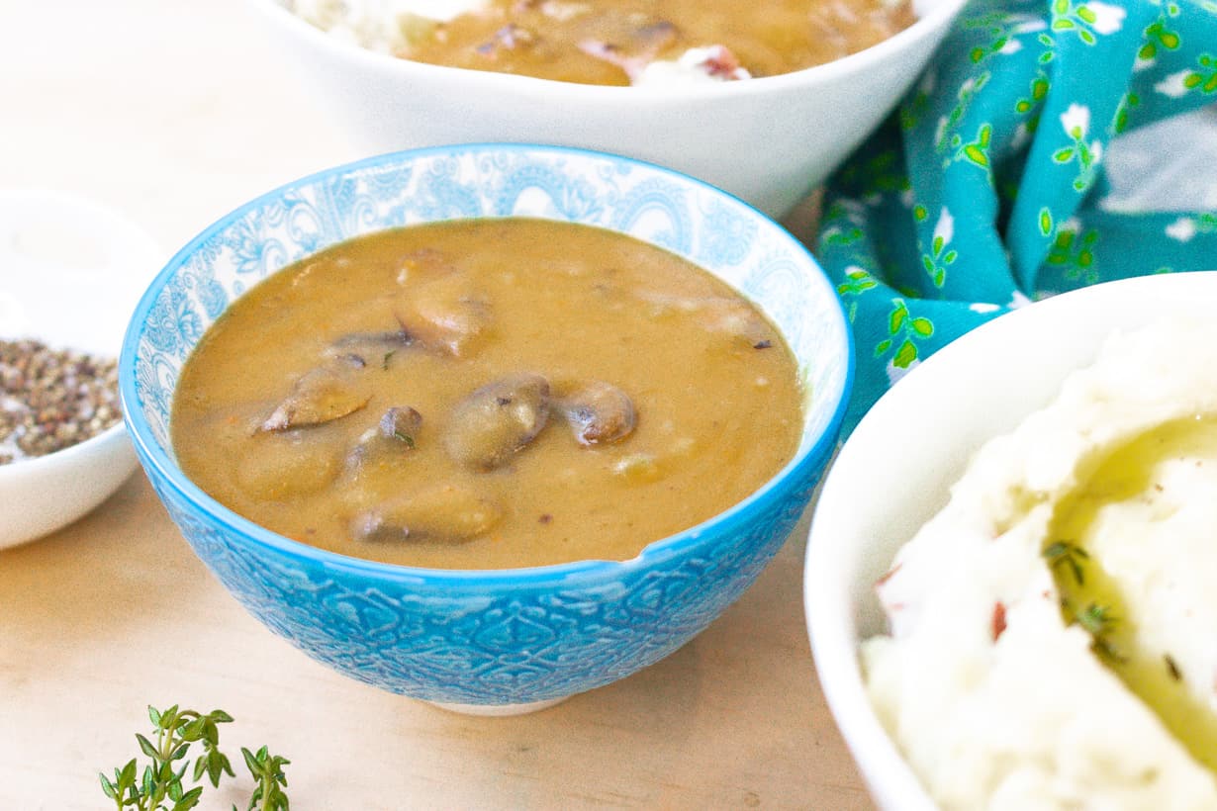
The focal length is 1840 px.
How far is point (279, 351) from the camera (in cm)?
34.7
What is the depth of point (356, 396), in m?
0.333
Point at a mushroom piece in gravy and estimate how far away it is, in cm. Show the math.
Pixel: (599, 413)
Edge pixels: (557, 404), (634, 420)
Apparent span = sqrt((634 - 557)**2 + (420 - 404)**2) = 79 px
Actual span ~ 1.4 cm
Depth = focal length * actual span / apparent span = 1840 * 1.4 / 79 = 32.6 cm
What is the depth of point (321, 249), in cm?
37.4
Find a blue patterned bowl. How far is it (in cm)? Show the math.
Pixel: (485, 607)
Edge pixels: (138, 449), (837, 418)
Apparent span = sqrt((837 - 138)**2 + (449 - 418)**2) = 700 px
Actual span ~ 11.8 cm
Depth = focal length * actual span / apparent span = 1840 * 11.8 / 700 = 31.0 cm
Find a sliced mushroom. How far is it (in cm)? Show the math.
Pixel: (429, 517)
Edge pixels: (350, 525), (502, 508)
Apparent span = sqrt((502 - 350)**2 + (525 - 508)**2) = 153 px
Actual span ~ 2.5 cm
Depth = focal length * actual span / apparent span = 1840 * 2.5 / 153 = 30.1 cm
